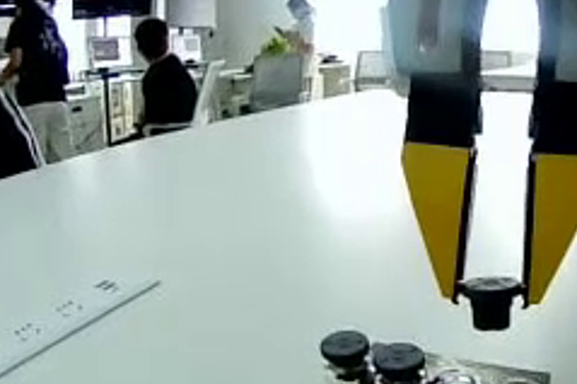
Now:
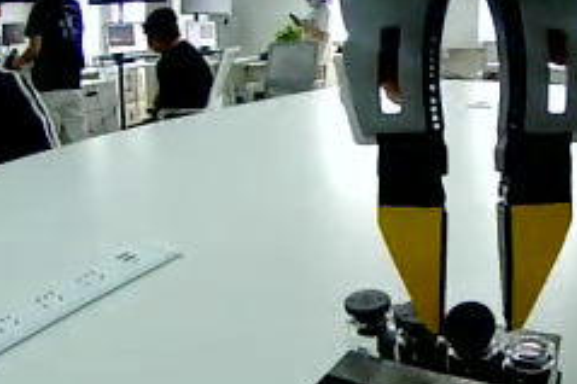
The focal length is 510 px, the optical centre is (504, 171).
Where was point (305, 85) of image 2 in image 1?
[291, 98]
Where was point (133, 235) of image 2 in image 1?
[116, 261]
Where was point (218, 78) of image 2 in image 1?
[203, 92]
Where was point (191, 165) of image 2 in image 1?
[175, 184]
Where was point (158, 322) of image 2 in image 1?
[141, 354]
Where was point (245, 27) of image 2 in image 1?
[229, 40]
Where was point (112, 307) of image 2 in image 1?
[95, 338]
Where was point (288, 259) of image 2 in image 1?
[273, 284]
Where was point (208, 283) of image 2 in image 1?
[192, 312]
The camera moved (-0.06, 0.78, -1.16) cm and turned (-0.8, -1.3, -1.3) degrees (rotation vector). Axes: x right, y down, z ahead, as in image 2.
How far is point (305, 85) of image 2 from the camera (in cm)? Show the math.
Match in image 1: (291, 98)
Lens distortion: too large to triangulate
Depth ≈ 351.9 cm
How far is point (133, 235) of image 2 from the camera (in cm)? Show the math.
Match in image 1: (116, 261)
Lens distortion: too large to triangulate
Depth ≈ 36.4 cm
